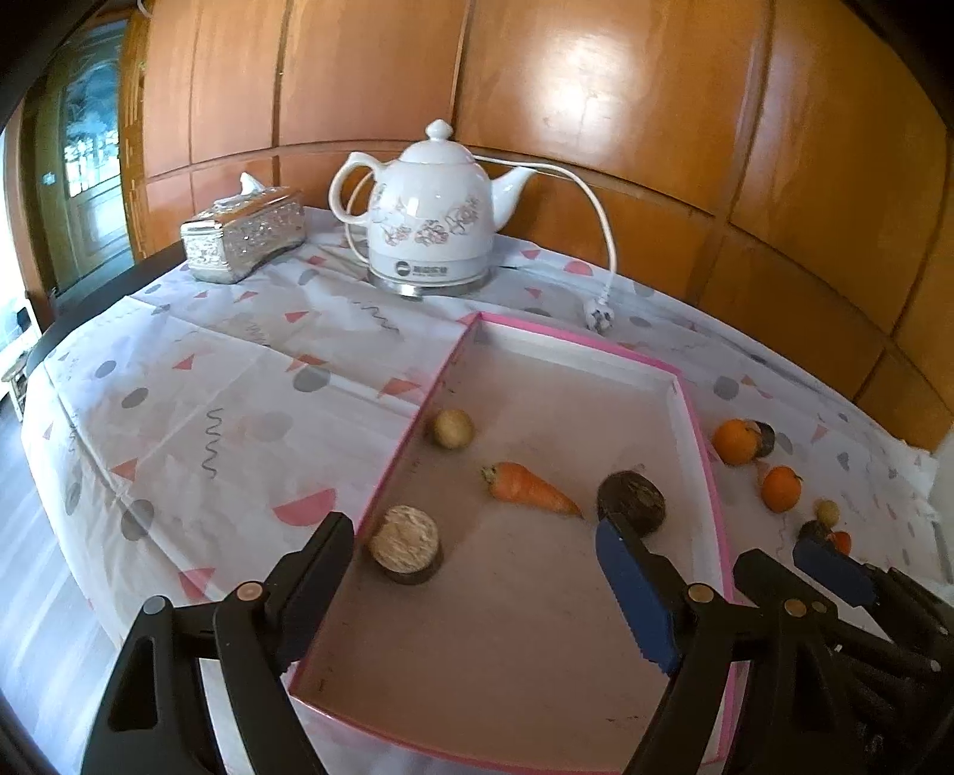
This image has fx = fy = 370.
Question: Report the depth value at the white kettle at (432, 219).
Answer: Roughly 32.6 cm

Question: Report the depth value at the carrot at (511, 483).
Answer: Roughly 19.3 cm

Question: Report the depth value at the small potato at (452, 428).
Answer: Roughly 21.3 cm

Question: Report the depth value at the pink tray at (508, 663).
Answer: Roughly 13.8 cm

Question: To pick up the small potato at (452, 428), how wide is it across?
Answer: Roughly 2.6 cm

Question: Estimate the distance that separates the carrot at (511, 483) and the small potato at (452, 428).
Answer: Roughly 4.8 cm

